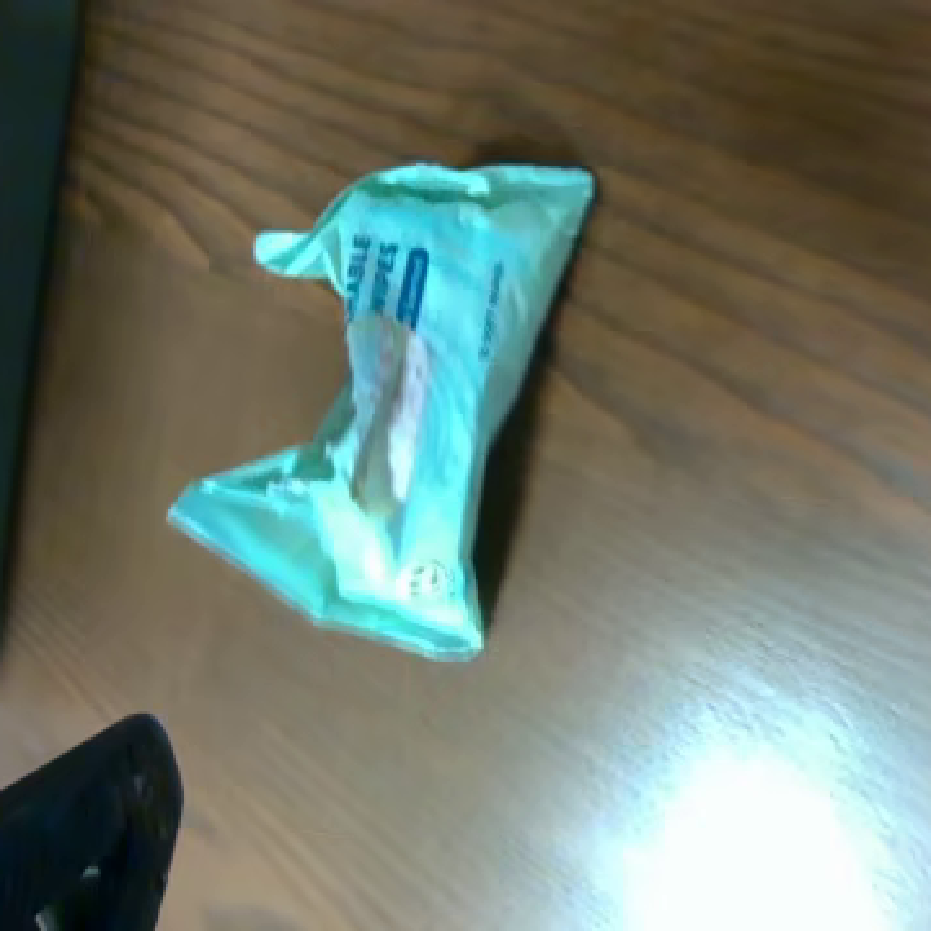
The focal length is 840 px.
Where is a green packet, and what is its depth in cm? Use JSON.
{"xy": [342, 518], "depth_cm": 19.3}
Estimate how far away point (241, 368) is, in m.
0.267
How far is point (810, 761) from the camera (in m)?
0.187
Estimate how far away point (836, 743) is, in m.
0.184
